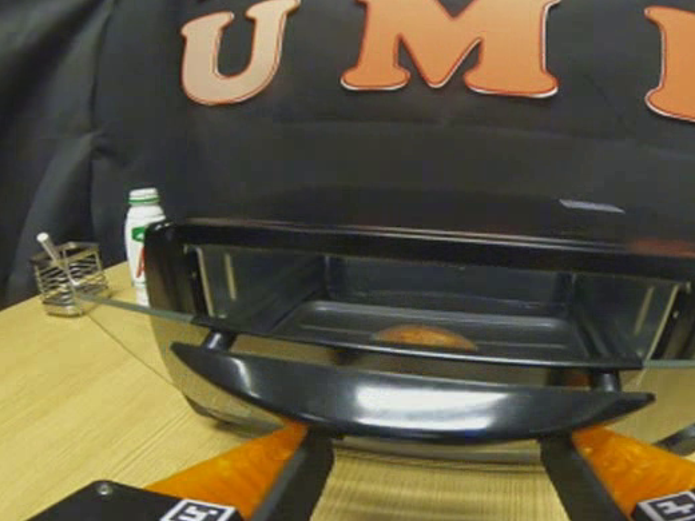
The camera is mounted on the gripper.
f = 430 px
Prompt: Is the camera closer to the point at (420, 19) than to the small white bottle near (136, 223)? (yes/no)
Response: No

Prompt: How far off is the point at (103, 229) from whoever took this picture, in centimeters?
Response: About 104.8 cm

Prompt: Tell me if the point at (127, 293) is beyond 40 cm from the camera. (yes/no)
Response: Yes

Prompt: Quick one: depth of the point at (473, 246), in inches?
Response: About 8.3 in

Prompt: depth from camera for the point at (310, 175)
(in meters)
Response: About 0.819 m

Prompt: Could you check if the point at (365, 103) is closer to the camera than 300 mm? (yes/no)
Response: No

